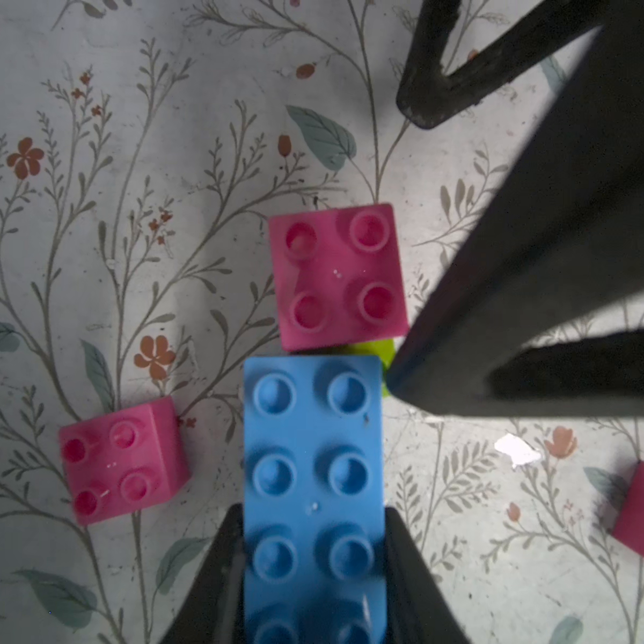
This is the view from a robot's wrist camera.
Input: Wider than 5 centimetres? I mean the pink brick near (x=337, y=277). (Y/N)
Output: N.
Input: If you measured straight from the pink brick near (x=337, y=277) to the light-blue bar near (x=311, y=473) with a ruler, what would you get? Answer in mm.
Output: Roughly 43 millimetres.
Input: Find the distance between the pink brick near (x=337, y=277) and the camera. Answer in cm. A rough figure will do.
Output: Roughly 9 centimetres.
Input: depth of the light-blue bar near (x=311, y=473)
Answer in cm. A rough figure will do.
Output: Roughly 8 centimetres.
